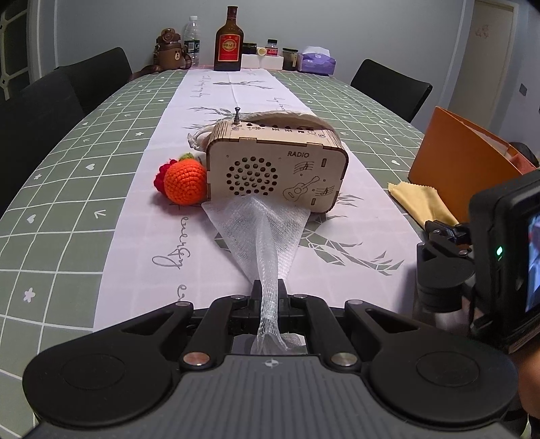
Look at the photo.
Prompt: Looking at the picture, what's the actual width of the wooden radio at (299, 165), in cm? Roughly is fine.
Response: I'd put it at 6 cm.

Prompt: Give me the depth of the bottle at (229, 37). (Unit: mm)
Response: Maybe 681 mm.

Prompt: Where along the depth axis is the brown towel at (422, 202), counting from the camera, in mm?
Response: Its depth is about 266 mm.

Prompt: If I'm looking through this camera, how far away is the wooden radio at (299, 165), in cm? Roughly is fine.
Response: It's roughly 20 cm from the lens.

